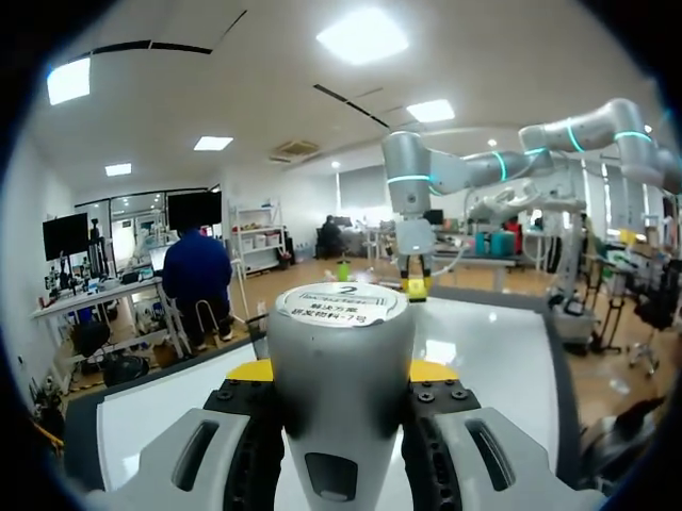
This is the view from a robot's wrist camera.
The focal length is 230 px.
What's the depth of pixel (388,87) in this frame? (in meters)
Around 2.04 m.
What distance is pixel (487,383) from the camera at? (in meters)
Close to 0.27 m.
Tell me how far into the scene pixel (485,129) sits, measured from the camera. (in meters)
Close to 2.73 m.
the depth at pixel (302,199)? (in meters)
The depth is 5.56 m.
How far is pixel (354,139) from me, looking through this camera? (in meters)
Pixel (354,139) sits about 3.90 m away.
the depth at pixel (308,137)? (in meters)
Close to 3.58 m.
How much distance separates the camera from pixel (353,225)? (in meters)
The camera is 5.80 m from pixel (353,225).
